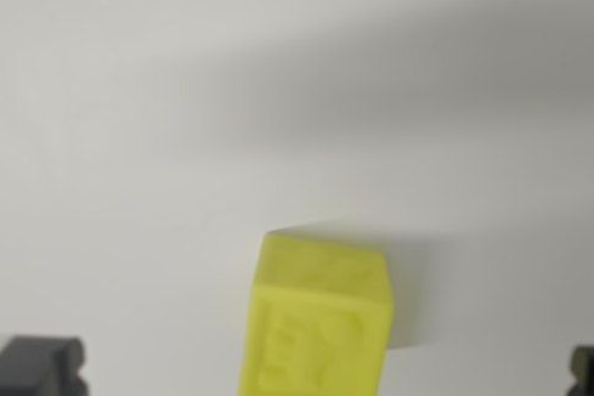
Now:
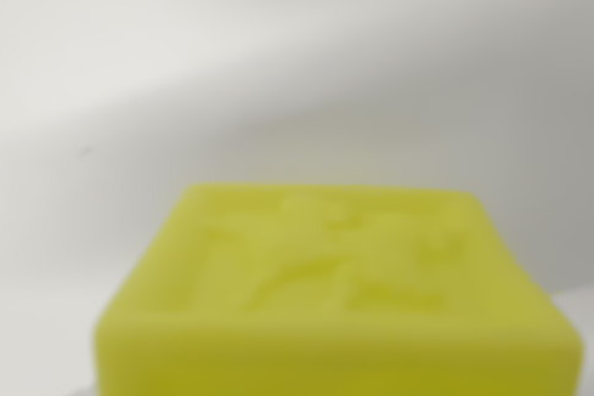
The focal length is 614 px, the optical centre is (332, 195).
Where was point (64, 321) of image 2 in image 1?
[149, 322]
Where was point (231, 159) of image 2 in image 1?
[259, 242]
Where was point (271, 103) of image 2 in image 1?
[286, 215]
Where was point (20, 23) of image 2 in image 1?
[155, 159]
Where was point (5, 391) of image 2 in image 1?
[106, 360]
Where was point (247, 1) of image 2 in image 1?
[280, 162]
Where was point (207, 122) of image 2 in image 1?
[249, 221]
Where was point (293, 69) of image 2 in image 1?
[300, 199]
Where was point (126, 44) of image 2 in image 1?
[211, 176]
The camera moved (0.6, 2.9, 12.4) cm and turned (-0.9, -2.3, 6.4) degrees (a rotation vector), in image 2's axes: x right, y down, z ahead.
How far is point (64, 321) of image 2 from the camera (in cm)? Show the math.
Match in image 1: (149, 322)
Lens distortion: small
Without the rotation = (149, 322) rotated by (0.9, 2.3, -6.4) degrees = (191, 329)
Disparity in x = 191 - 64 = 127 px
Pixels from centre = 191 - 332 = -141 px
Depth = (focal length * move right - pixels from centre * move ahead) / disparity = (614 * 0.6 - (-141) * 12.4) / 127 = (368.4 - (-1748.4)) / 127 = 2116.8 / 127 = 16.7 cm
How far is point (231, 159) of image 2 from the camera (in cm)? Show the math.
Match in image 1: (259, 242)
Lens distortion: small
Without the rotation = (259, 242) rotated by (0.9, 2.3, -6.4) degrees = (289, 239)
Disparity in y = 239 - 159 = 80 px
Pixels from centre = 239 - 195 = 44 px
Depth = (focal length * move down - pixels from centre * move ahead) / disparity = (614 * 2.9 - 44 * 12.4) / 80 = (1780.6 - 545.6) / 80 = 1235 / 80 = 15.4 cm
